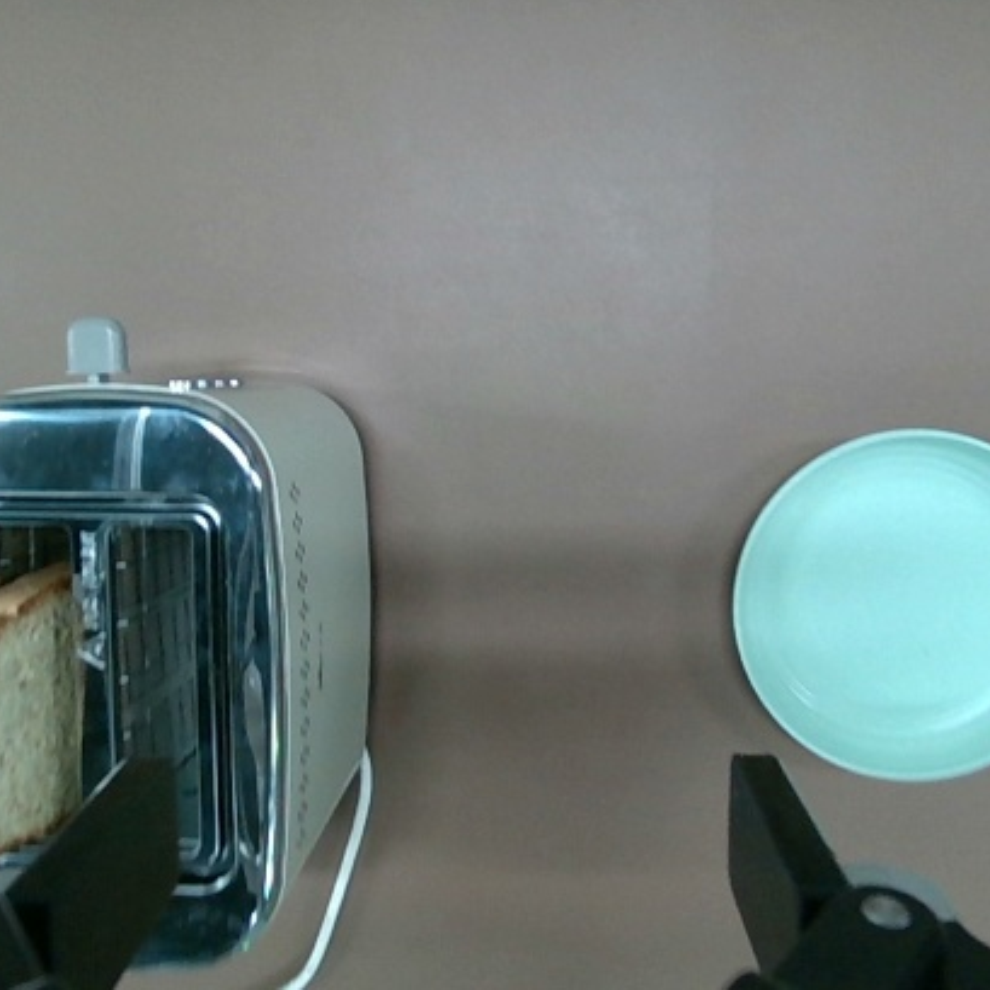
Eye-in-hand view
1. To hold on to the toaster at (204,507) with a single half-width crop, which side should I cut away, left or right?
right
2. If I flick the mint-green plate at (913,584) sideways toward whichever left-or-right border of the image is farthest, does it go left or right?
left
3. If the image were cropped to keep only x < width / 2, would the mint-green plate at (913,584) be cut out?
yes
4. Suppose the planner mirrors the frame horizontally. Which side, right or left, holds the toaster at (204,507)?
right
